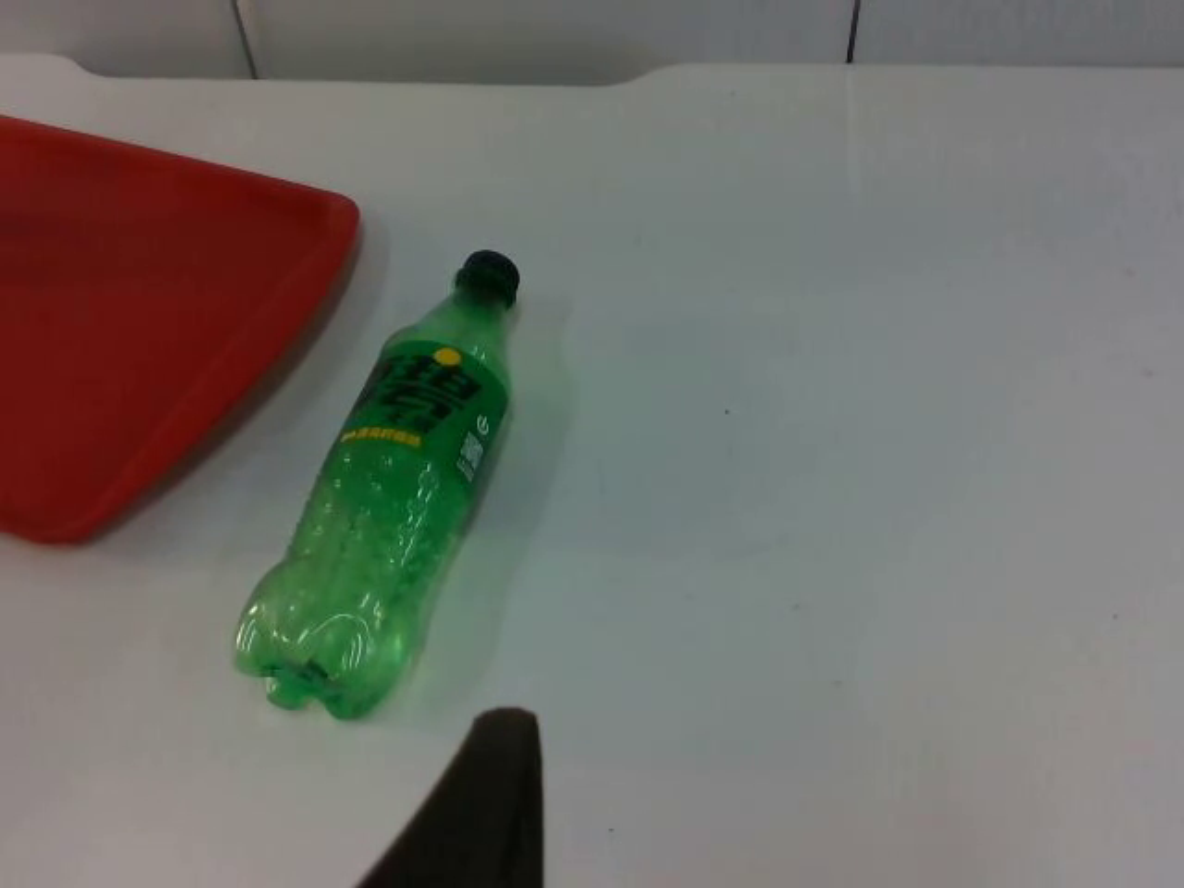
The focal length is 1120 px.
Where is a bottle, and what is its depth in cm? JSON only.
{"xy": [335, 620], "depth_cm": 40.6}
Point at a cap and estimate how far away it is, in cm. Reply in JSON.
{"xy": [487, 272], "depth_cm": 54.4}
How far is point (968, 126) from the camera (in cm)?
67.3
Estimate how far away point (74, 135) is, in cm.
68.3
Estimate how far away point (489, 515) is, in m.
0.495
